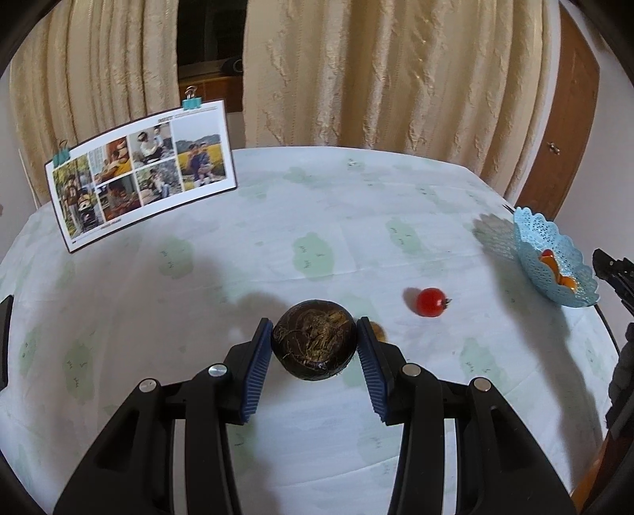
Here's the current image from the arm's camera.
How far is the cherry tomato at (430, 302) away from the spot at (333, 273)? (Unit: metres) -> About 0.099 m
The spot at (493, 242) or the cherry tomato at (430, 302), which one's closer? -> The cherry tomato at (430, 302)
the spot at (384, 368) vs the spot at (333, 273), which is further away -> The spot at (333, 273)
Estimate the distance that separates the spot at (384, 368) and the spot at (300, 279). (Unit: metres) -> About 0.164 m
